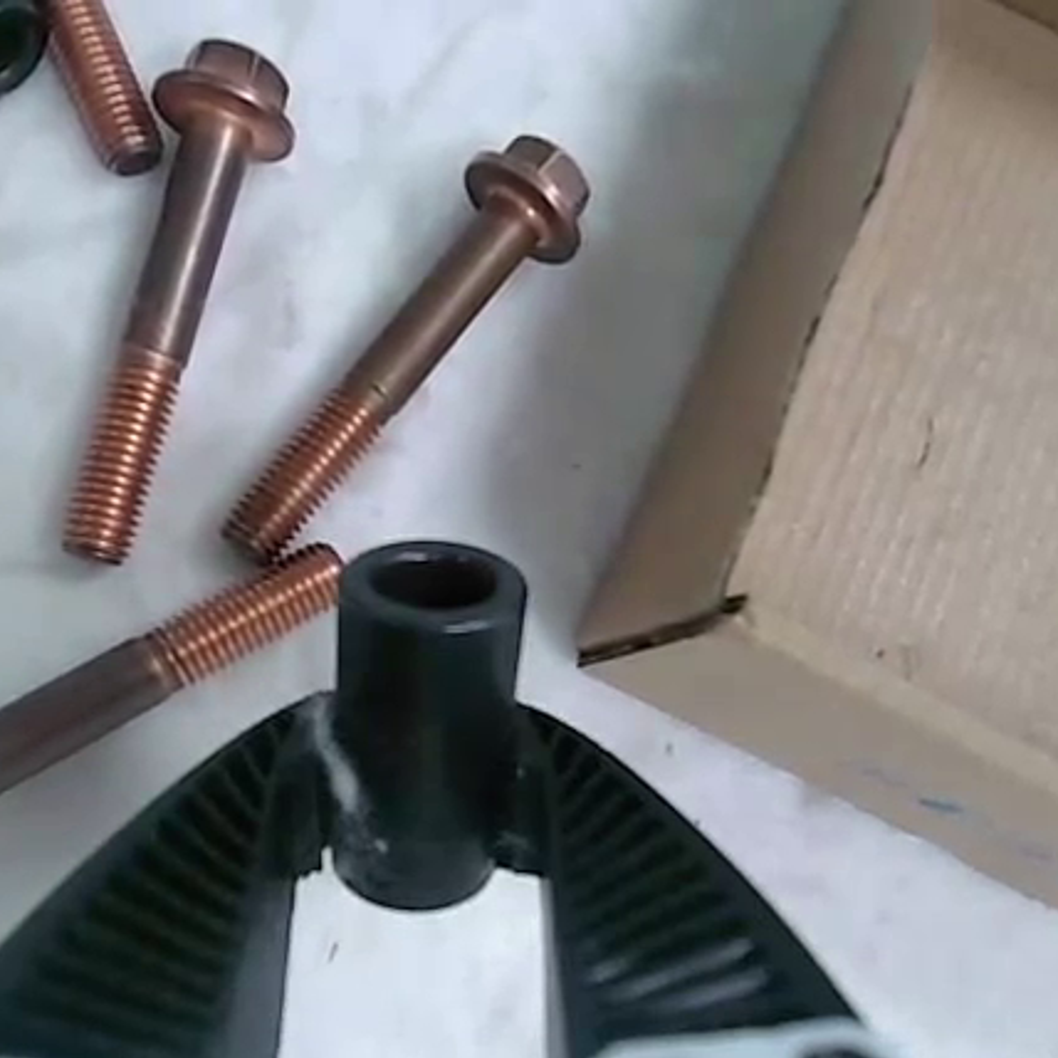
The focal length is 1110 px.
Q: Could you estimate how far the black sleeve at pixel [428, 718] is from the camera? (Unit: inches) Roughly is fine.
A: 5 in
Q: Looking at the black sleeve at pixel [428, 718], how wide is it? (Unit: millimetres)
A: 22 mm
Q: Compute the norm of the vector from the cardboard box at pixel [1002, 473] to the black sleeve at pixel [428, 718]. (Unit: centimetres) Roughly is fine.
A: 14 cm
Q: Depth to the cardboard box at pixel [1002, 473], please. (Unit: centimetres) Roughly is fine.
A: 21 cm
